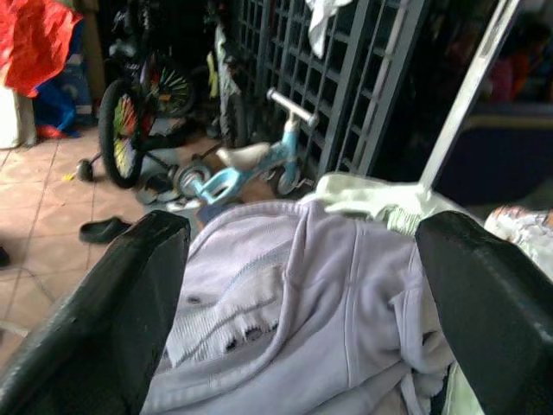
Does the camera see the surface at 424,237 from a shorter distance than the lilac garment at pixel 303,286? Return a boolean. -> True
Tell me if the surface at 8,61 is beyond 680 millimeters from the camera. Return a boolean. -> True
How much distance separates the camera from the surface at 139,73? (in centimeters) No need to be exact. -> 142
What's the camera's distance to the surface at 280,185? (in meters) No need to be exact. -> 1.44
